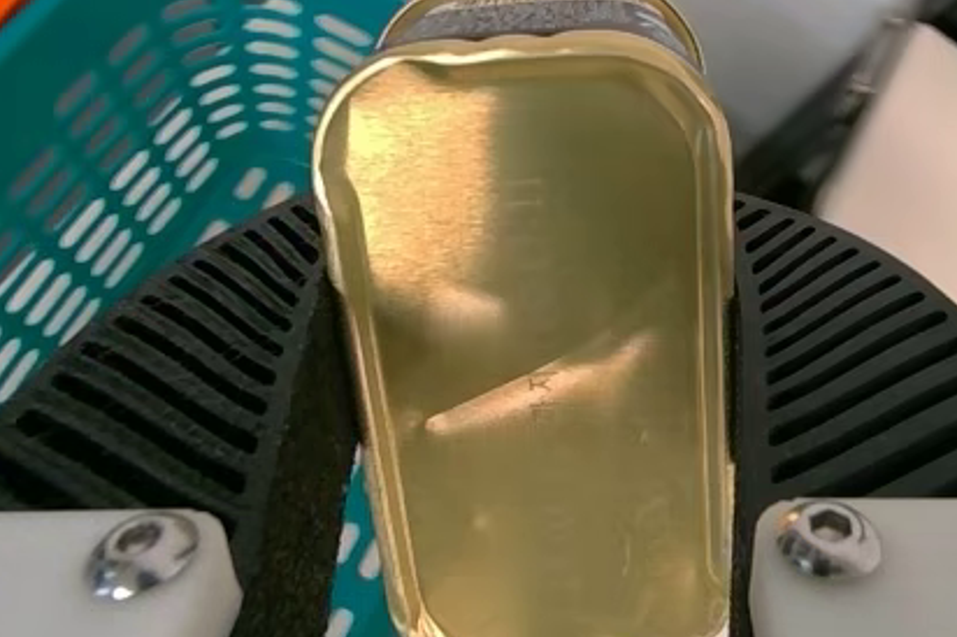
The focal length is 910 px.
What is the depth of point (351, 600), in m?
0.463
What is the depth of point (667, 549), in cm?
11.8
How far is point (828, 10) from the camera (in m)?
0.500
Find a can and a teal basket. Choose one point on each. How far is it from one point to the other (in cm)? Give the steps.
Can: pixel (542, 368), depth ≈ 11.1 cm
Teal basket: pixel (147, 45), depth ≈ 39.1 cm
Difference across the image ≈ 21.1 cm
Depth difference = 39.1 - 11.1 = 28.0 cm
Distance = sqrt(difference across the image^2 + depth difference^2) = sqrt(21.1^2 + 28.0^2) = 35.1 cm
